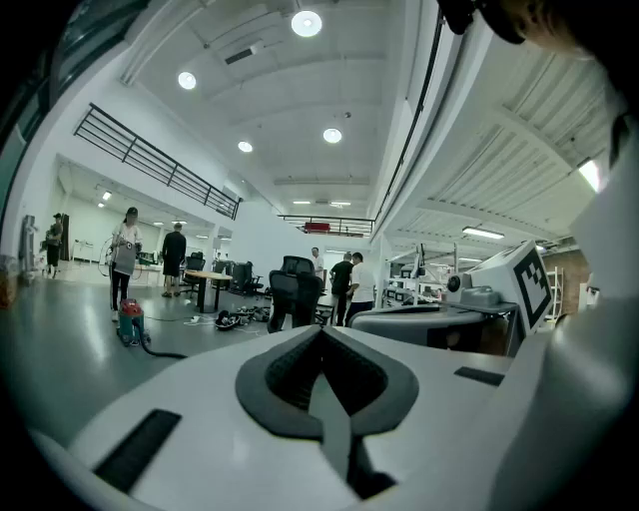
The surface at [237, 136] is how far from the camera (feet)? Just the number.
=> 15.3
Which is nearer in depth, the surface at [353, 215] or the surface at [191, 198]?
=> surface at [191, 198]
At what distance from the camera does the surface at [307, 139] appear (feet)? Just the number.
=> 15.9
